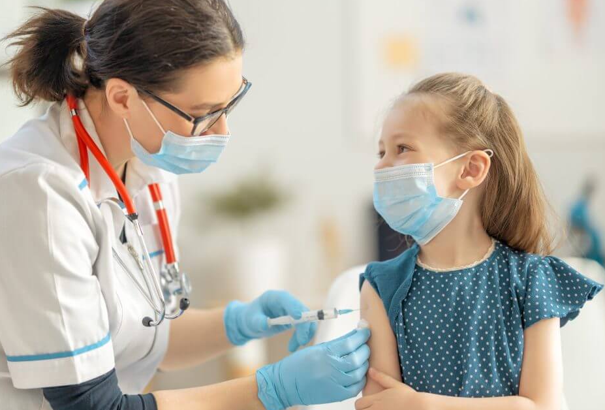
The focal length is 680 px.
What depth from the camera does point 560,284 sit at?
1.26m

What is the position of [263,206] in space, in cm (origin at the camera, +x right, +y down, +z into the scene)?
(-16, 1, 289)

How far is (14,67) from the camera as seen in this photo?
4.37 feet

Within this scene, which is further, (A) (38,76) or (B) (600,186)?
(B) (600,186)

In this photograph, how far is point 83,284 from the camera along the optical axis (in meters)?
1.18

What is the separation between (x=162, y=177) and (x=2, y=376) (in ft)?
1.75

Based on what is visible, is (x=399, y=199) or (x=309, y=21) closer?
(x=399, y=199)

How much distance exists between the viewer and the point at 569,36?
285cm

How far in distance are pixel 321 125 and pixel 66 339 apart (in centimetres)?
197

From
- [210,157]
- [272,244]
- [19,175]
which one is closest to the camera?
[19,175]

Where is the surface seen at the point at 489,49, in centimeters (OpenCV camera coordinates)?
(80, -66, 288)

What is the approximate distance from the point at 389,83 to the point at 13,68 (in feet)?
6.11

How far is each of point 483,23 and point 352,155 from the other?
0.78 m

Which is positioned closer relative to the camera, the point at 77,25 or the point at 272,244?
the point at 77,25

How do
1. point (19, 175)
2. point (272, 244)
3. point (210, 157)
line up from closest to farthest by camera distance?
point (19, 175) → point (210, 157) → point (272, 244)

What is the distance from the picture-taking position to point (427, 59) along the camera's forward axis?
290 centimetres

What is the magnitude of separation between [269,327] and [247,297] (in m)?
1.12

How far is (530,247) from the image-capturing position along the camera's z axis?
1340 mm

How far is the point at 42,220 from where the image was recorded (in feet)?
3.76

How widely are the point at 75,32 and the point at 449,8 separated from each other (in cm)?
196

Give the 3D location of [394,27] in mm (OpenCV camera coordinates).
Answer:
(394, -759, 2902)

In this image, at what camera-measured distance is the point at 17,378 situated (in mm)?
1154

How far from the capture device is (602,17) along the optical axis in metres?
2.84
